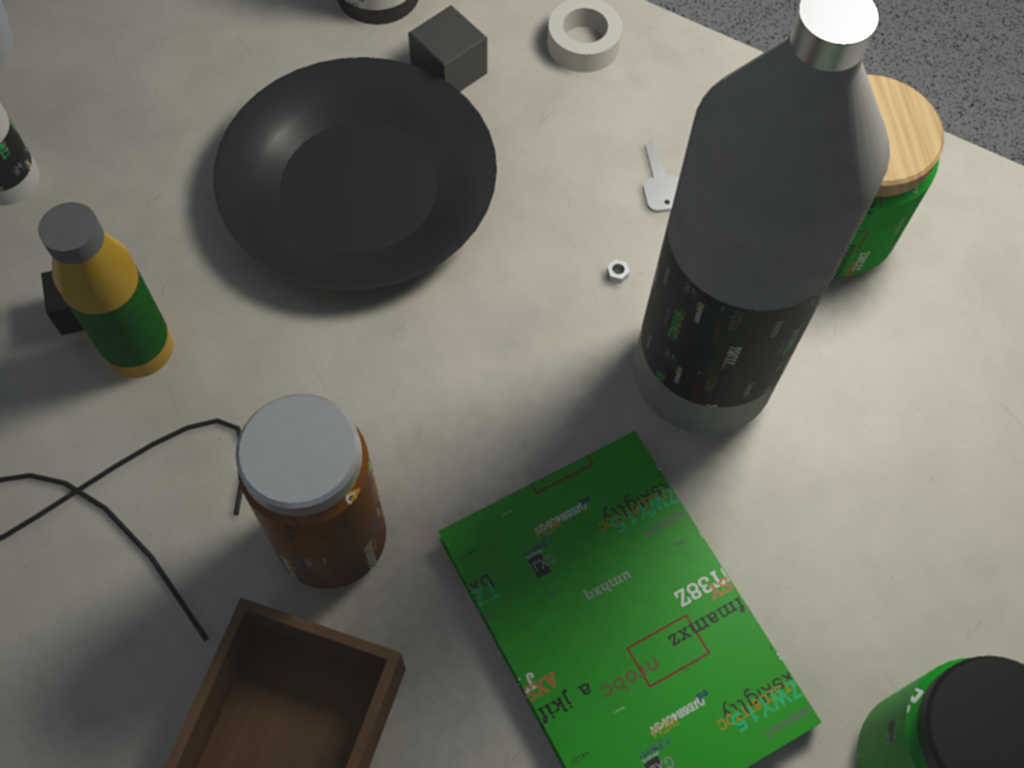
[INFO] the jar located at (312,489) range from camera (centimeters): 54.7
[INFO] closest to lens, the bottle located at (761,219) or the surface at (901,391): bottle located at (761,219)
[INFO] direct distance the jar located at (312,489)–the book located at (624,621) (centimeters): 20.1
[INFO] the book located at (624,621) distance to camera (centimeters): 64.6
[INFO] distance camera to the surface at (717,755) (centimeters): 61.6
[INFO] spatial distance the surface at (510,409) to the bottle located at (761,219) (centimeters): 25.3
[INFO] depth to the surface at (549,512) (centimeters): 67.2
[INFO] sensor-to-surface at (319,75) distance (centimeters): 79.8
